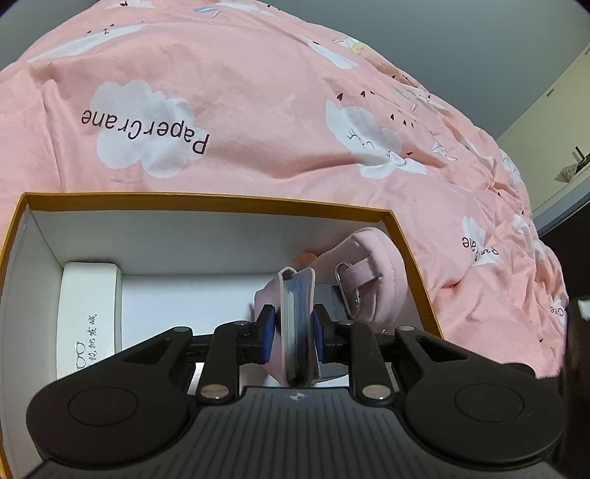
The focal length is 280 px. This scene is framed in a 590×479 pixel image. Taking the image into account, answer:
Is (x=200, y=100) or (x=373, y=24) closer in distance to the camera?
(x=200, y=100)

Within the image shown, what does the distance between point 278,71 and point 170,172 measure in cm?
21.0

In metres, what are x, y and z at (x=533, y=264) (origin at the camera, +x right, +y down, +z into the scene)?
(0.581, 0.041, 0.488)

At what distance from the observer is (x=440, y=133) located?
26.24 inches

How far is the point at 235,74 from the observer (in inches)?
11.64

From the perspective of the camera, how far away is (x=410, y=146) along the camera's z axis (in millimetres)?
487

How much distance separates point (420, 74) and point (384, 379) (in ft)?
6.87

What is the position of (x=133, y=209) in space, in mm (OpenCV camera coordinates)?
(-104, -24, 153)

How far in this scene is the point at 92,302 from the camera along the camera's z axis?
17.2 cm

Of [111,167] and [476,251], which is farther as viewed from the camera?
[476,251]

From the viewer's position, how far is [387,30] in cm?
127.9

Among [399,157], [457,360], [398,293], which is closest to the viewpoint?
[457,360]

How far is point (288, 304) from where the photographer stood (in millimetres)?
140

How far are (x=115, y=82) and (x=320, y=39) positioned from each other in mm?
580

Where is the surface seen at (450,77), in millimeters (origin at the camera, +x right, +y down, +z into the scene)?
(1115, -1231, 1482)

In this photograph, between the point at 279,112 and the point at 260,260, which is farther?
the point at 279,112

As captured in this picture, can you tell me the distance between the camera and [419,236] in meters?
0.34

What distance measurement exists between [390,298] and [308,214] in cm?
8.7

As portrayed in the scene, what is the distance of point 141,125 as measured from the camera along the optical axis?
25.7 cm

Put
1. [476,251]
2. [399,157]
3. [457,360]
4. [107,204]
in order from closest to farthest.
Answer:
[457,360]
[107,204]
[476,251]
[399,157]

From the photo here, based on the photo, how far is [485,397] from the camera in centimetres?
4.8

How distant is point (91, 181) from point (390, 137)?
1.546 ft

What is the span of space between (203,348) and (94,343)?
142 millimetres
